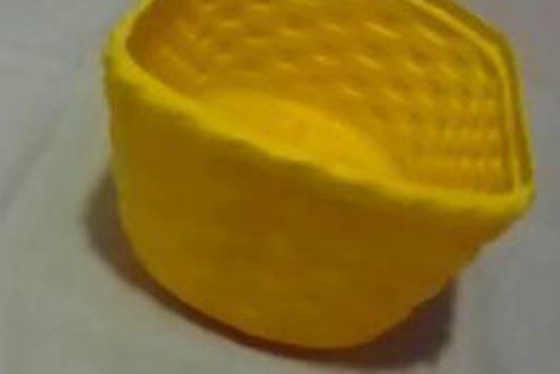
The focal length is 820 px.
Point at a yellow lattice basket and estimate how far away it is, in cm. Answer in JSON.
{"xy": [347, 130], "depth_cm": 47.7}
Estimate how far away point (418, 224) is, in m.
0.286
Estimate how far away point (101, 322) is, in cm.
34.5
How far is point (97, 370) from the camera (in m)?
0.328
